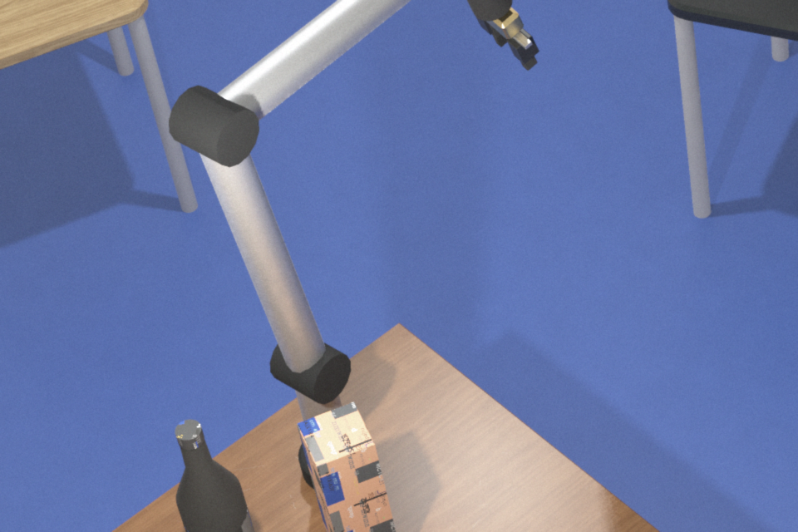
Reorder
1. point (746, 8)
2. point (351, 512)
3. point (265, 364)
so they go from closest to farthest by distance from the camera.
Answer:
1. point (351, 512)
2. point (746, 8)
3. point (265, 364)

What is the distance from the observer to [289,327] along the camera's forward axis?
3.145m

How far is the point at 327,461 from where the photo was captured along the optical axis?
3.098 metres

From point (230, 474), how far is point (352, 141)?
62.68 inches

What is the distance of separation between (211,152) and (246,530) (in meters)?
0.509

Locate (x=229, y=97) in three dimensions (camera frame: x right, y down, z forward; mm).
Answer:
(-178, -177, 2906)

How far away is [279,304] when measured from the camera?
3.112 metres

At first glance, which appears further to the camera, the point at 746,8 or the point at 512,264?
the point at 512,264

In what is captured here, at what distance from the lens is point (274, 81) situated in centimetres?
293.2

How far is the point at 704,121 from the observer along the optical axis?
4568mm

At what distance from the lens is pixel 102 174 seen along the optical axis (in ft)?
15.401

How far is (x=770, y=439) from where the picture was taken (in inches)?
161.10

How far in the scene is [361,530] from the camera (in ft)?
10.493

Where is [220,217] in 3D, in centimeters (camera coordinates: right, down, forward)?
(-29.6, -8.1, 458.2)

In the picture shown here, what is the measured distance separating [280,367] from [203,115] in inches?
17.65

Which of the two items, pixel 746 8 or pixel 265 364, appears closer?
pixel 746 8

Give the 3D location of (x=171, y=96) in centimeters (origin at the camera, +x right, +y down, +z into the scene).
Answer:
(-39.6, -29.6, 480.5)

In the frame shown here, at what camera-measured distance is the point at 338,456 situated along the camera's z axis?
10.171 ft

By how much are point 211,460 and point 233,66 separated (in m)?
1.832

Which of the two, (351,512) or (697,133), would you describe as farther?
(697,133)

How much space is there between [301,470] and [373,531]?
192 millimetres

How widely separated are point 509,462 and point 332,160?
137.5 centimetres

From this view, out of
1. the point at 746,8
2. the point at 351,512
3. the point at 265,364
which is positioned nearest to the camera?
the point at 351,512
